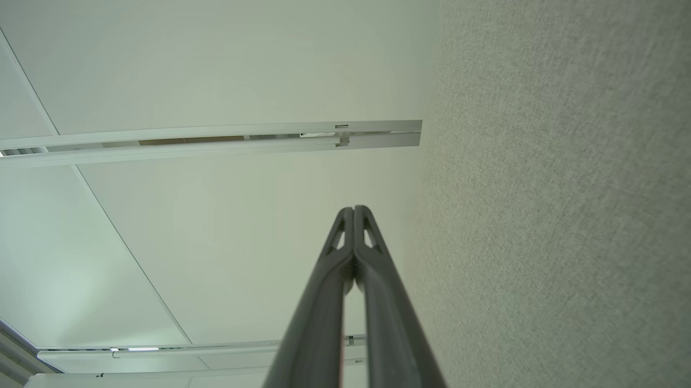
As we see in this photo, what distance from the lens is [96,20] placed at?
56.5 centimetres

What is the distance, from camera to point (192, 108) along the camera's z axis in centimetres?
68.1

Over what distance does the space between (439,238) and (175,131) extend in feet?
2.346

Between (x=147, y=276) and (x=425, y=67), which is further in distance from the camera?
(x=147, y=276)

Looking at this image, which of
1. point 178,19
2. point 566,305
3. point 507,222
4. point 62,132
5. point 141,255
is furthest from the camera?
point 141,255

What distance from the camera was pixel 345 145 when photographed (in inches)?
29.45

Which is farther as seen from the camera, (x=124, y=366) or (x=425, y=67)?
(x=124, y=366)

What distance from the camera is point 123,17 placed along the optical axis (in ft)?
1.857

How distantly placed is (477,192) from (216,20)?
0.653 metres

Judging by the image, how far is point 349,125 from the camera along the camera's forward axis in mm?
721

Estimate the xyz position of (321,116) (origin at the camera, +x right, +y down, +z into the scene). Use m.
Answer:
(-0.061, -0.204, 0.707)

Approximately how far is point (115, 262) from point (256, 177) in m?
0.650

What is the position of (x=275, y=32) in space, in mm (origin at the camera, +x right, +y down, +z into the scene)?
(-156, -365, 598)

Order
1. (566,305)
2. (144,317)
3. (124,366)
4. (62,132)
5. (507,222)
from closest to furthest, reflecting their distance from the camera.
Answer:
(566,305) → (507,222) → (62,132) → (144,317) → (124,366)

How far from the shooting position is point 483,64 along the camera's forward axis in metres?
0.224

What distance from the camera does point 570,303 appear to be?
0.489 ft

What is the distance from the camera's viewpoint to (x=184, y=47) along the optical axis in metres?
0.605

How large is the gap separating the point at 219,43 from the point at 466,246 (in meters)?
0.663

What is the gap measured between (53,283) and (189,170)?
83.2 cm

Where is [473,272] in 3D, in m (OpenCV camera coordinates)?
(0.122, 0.076, 0.252)

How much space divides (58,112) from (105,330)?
3.342 feet

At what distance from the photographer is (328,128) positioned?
723mm

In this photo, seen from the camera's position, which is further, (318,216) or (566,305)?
(318,216)
